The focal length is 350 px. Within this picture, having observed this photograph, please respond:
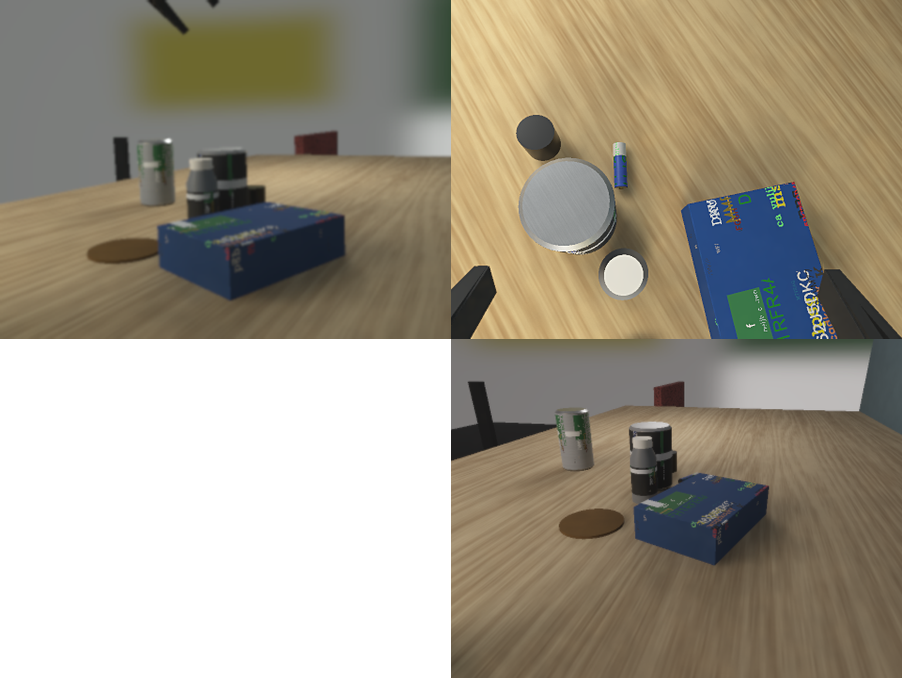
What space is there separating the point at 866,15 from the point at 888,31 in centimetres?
3.8

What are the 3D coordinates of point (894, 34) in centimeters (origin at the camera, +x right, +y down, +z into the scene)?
(29.9, -18.6, 49.9)

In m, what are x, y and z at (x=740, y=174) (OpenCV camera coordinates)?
(0.073, 0.006, 0.413)

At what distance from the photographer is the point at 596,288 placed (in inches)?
14.07

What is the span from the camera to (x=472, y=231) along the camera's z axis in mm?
353

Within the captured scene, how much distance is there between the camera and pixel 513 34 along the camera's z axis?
415 millimetres

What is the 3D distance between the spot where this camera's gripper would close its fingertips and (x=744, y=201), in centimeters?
26.7

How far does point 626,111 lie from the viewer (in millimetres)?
411

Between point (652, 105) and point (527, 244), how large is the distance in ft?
0.684

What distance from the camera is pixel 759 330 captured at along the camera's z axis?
32.7 centimetres

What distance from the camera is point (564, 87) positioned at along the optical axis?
0.408 m

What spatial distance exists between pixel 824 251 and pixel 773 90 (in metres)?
0.202

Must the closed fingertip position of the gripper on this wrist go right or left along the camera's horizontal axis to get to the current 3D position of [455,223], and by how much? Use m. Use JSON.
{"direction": "left", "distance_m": 0.223}

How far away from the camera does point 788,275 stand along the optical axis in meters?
0.344

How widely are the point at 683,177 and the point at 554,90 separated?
182 mm

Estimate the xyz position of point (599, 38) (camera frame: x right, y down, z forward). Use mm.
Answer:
(-96, -161, 431)

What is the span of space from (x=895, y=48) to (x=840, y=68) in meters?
0.092

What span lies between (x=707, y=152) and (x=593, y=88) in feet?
0.502

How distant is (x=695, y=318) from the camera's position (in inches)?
14.36

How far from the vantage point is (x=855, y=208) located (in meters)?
0.423
